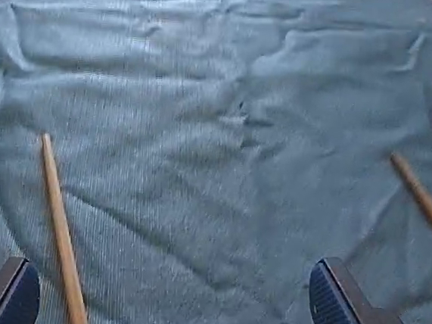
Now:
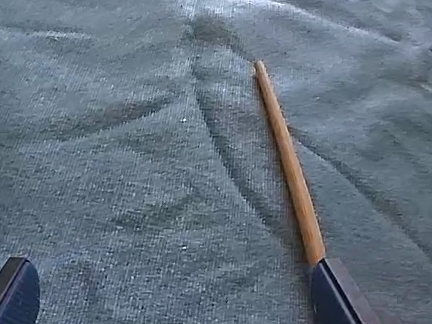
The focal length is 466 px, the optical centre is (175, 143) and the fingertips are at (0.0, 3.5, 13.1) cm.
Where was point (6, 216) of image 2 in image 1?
out of view
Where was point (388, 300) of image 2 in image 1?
[155, 322]
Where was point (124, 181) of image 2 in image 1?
out of view
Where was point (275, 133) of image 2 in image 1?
[50, 194]
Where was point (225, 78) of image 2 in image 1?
[16, 154]
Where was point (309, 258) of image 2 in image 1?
[67, 294]
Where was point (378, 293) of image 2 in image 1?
[146, 317]
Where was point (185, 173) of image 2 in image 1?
out of view
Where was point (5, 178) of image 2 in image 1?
out of view
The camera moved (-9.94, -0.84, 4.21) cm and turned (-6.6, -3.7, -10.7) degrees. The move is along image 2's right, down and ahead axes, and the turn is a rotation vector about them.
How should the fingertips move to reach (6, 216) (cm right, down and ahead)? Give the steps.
In image 1: out of view, so can't triangulate
Depth by eye ≈ 16.8 cm
Right of the camera ≈ -6.5 cm
Down from the camera ≈ 2.8 cm
Offset = (right, down, depth) - fingertips = (-6.5, 2.8, 16.8) - (0.0, 3.5, 13.1) = (-6.5, -0.7, 3.7) cm
Is that point where the fingertips would close? no
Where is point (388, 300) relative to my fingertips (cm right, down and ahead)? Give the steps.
In image 1: (155, 322)
Lens distortion: too large to triangulate
Depth by eye ≈ 17.3 cm
Right of the camera ≈ 8.9 cm
Down from the camera ≈ 6.6 cm
Offset = (right, down, depth) - fingertips = (8.9, 6.6, 17.3) - (0.0, 3.5, 13.1) = (8.9, 3.1, 4.2) cm
Is that point where the fingertips would close? no
